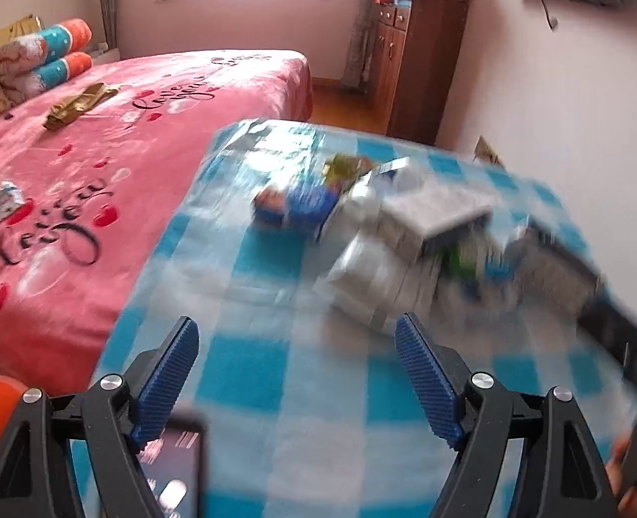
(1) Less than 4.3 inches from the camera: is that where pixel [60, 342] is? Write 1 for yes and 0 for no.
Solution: 0
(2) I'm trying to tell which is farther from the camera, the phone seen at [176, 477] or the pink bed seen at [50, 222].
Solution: The pink bed.
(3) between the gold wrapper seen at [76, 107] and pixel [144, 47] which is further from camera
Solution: Pixel [144, 47].
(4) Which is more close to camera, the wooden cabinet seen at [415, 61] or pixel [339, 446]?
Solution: Pixel [339, 446].
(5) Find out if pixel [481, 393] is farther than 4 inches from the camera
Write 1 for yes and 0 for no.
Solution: 0
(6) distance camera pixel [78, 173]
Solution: 19.6 inches.
